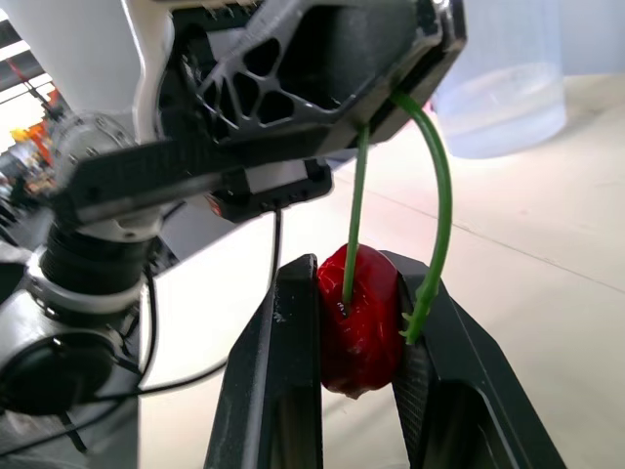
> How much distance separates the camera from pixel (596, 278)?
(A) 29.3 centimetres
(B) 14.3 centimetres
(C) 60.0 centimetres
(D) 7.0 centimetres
(A)
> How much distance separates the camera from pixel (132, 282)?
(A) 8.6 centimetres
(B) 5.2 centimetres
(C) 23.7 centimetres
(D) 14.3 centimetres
(C)
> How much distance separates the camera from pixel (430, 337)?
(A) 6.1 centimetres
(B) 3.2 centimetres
(A)
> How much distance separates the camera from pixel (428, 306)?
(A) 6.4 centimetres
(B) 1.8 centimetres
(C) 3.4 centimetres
(A)
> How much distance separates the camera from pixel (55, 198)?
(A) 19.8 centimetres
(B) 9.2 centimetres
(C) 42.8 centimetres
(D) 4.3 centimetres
(B)
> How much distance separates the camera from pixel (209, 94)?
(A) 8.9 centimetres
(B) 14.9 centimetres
(A)
